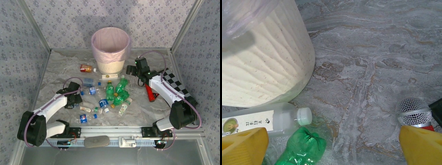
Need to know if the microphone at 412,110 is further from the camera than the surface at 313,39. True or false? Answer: False
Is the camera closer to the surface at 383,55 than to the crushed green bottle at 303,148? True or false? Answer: False
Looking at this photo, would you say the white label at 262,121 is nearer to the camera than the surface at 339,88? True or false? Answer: True
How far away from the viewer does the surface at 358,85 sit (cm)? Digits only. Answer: 27.4
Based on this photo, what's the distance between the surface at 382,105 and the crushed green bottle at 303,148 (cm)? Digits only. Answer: 15.8
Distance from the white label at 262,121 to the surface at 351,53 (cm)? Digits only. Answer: 22.1
